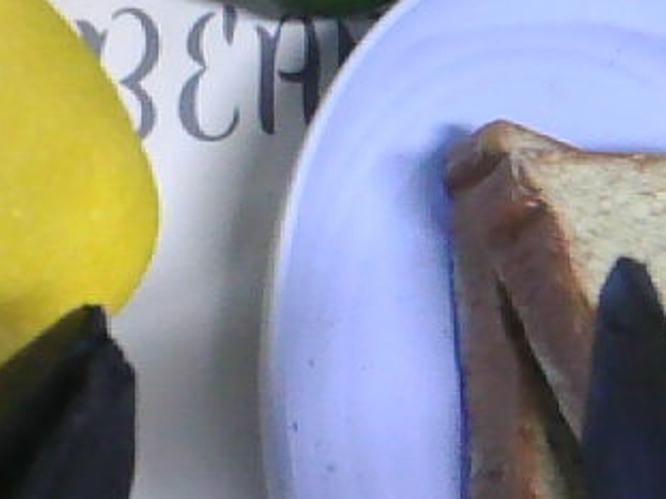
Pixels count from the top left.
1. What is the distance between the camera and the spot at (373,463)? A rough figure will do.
21 cm.
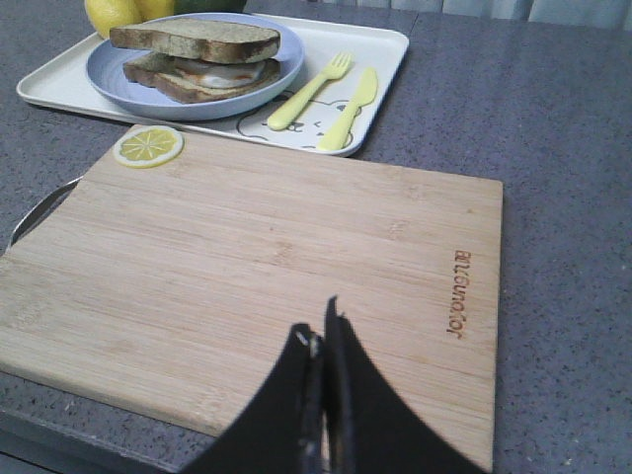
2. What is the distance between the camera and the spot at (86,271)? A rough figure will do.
33 cm.
